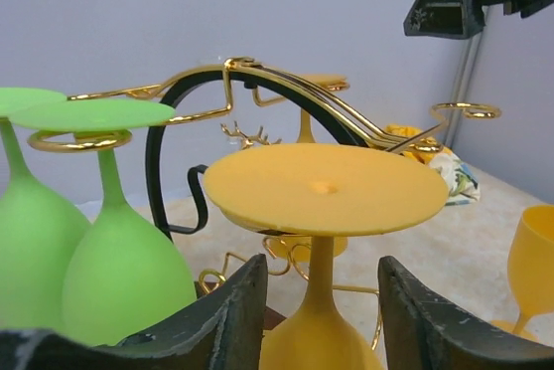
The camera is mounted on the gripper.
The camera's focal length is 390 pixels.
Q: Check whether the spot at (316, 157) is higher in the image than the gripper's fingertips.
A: Yes
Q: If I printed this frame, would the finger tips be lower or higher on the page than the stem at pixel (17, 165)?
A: Lower
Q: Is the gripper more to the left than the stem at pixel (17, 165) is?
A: No
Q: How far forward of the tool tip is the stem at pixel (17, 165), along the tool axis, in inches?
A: 4.3 inches
